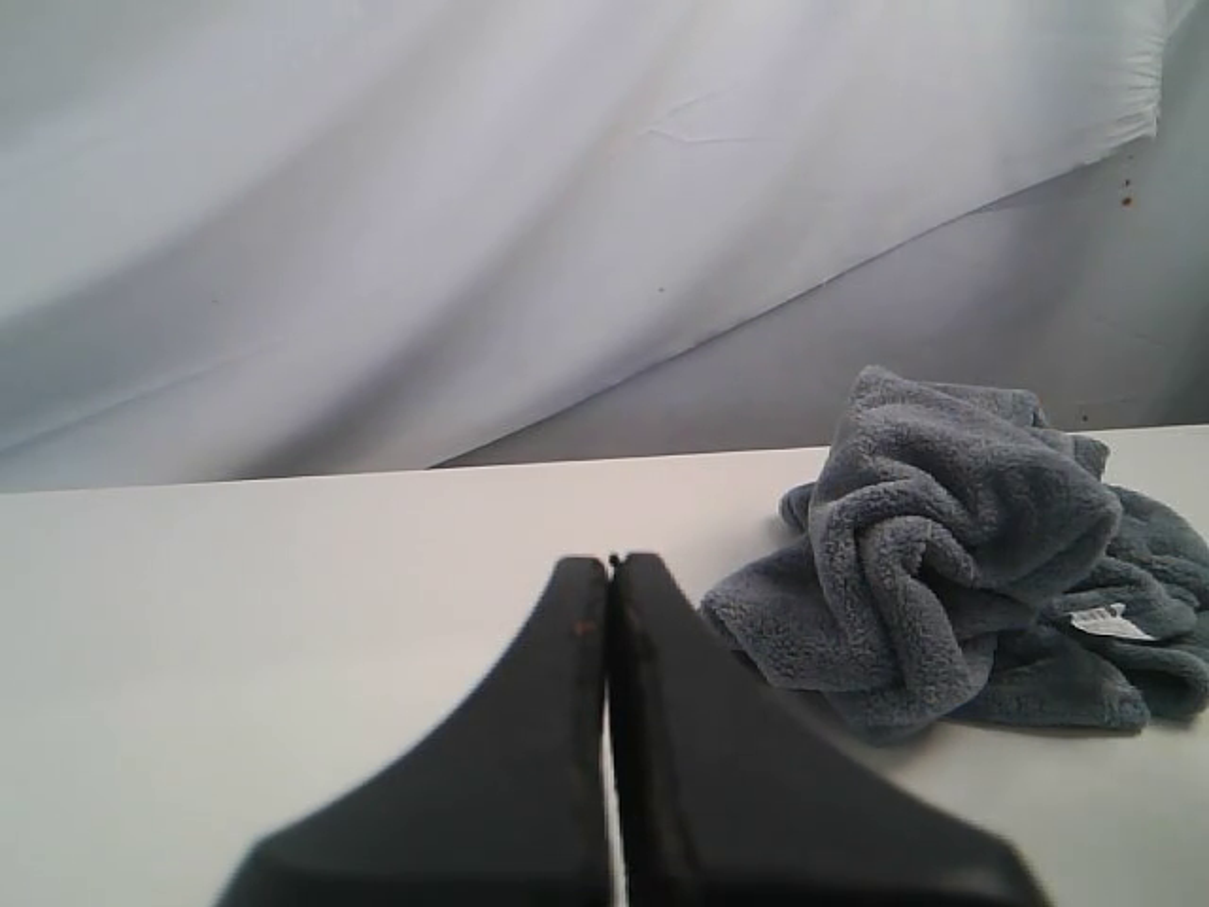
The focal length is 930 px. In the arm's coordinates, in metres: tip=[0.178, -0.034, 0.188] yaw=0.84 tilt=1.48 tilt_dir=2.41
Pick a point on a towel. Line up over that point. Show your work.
Towel: pixel (973, 548)
Spot straight below the gripper: below the picture
Gap right in the picture ≈ 0.125 m
Gap up in the picture ≈ 0.171 m
Picture right, in the arm's axes = (cos(yaw), sin(yaw)) = (cos(0.84), sin(0.84)) = (0.667, 0.745)
Picture up, in the arm's axes = (-sin(yaw), cos(yaw)) = (-0.745, 0.667)
Move = gap right × picture right + gap up × picture up = 0.125 × (0.667, 0.745) + 0.171 × (-0.745, 0.667) = (-0.044, 0.207) m
Target = tip + move = (0.178, -0.034) + (-0.044, 0.207) = (0.134, 0.173) m
Distance to move = √((-0.044)² + 0.207²) = 0.212 m
Lined up before the move (within 0.02 m)? 0.212 ≥ 0.02, so no
